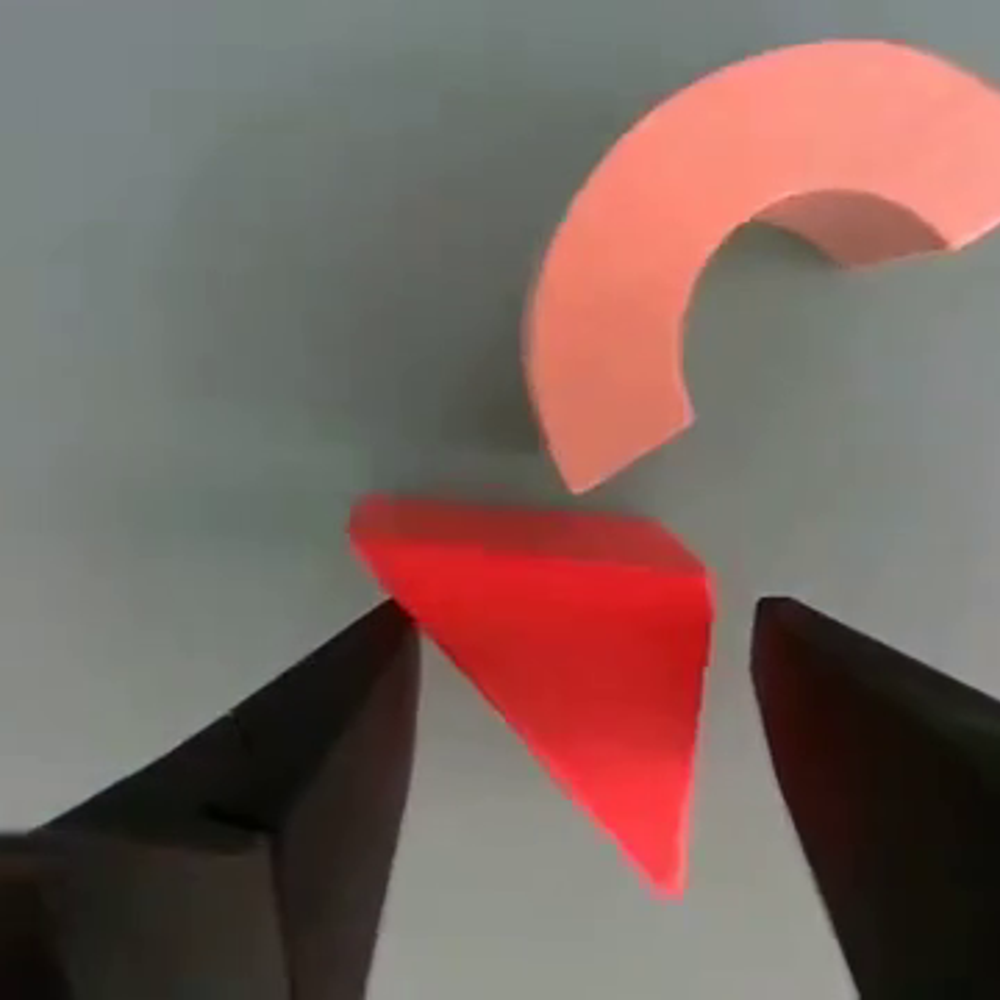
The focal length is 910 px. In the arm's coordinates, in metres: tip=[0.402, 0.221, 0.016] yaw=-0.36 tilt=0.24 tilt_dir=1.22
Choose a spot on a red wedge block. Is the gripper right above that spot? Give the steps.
Red wedge block: at (570, 648)
Where the gripper would land: (607, 646)
Gap right in the image ~ -0.006 m
Gap up in the image ~ 0.003 m
Image right, in the arm's axes = (cos(yaw), sin(yaw)) = (cos(-0.36), sin(-0.36)) = (0.936, -0.352)
Image up, in the arm's axes = (-sin(yaw), cos(yaw)) = (0.352, 0.936)
Move = gap right * image right + gap up * image up = -0.006 * (0.936, -0.352) + 0.003 * (0.352, 0.936) = (-0.005, 0.005) m
New position = tip + move = (0.402, 0.221) + (-0.005, 0.005) = (0.397, 0.226) m
Length of the move = sqrt((-0.005)**2 + 0.005**2) = 0.007 m
Lined up (within 0.02 m)? 0.007 < 0.02, so yes
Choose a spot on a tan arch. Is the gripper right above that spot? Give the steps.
Tan arch: at (662, 209)
Where the gripper would land: (607, 646)
Gap right in the image ~ 0.003 m
Gap up in the image ~ 0.048 m
Image right, in the arm's axes = (cos(yaw), sin(yaw)) = (cos(-0.36), sin(-0.36)) = (0.936, -0.352)
Image up, in the arm's axes = (-sin(yaw), cos(yaw)) = (0.352, 0.936)
Move = gap right * image right + gap up * image up = 0.003 * (0.936, -0.352) + 0.048 * (0.352, 0.936) = (0.020, 0.044) m
New position = tip + move = (0.402, 0.221) + (0.020, 0.044) = (0.422, 0.265) m
Length of the move = sqrt(0.020**2 + 0.044**2) = 0.048 m
Lined up (within 0.02 m)? 0.048 >= 0.02, so no
